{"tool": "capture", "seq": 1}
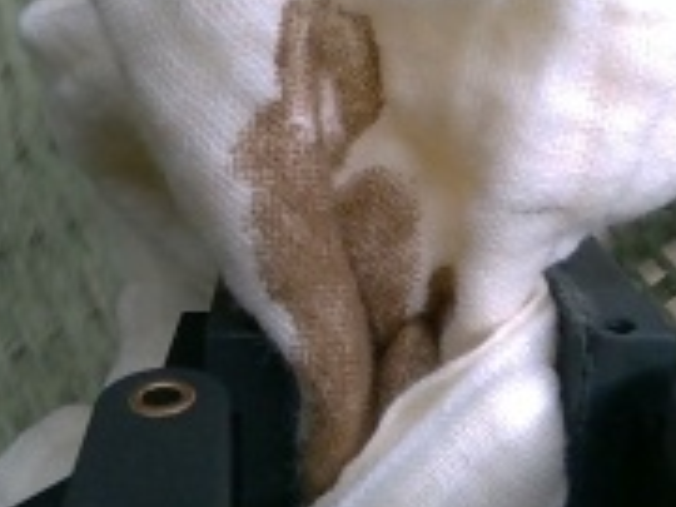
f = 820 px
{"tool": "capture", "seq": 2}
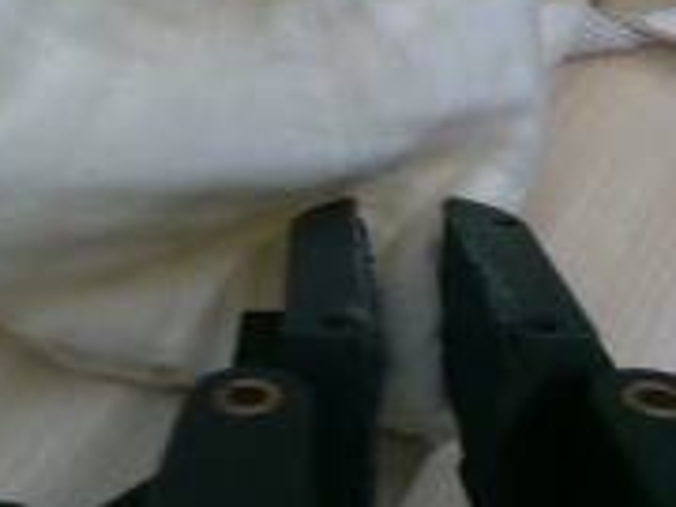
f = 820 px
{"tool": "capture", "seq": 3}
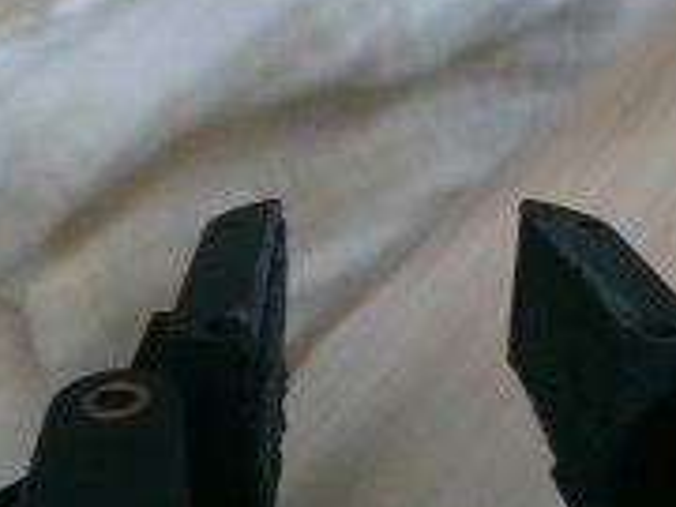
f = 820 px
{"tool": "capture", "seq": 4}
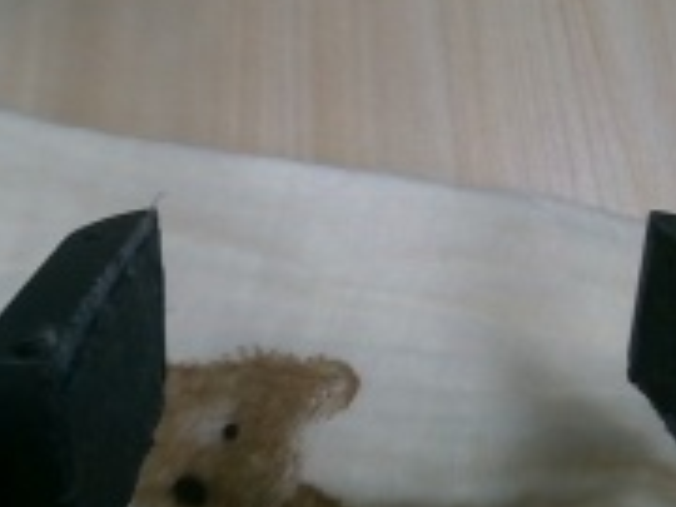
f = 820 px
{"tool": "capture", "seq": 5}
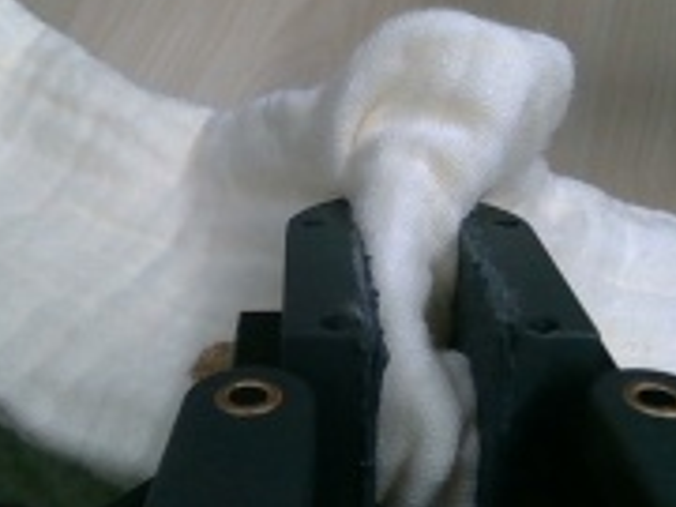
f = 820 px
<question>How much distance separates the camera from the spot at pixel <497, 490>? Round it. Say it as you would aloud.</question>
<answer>eight centimetres</answer>
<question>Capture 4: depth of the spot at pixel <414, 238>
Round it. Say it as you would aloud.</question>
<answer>sixteen centimetres</answer>
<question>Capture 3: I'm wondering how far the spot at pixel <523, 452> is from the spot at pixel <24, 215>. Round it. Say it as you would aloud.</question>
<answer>ten centimetres</answer>
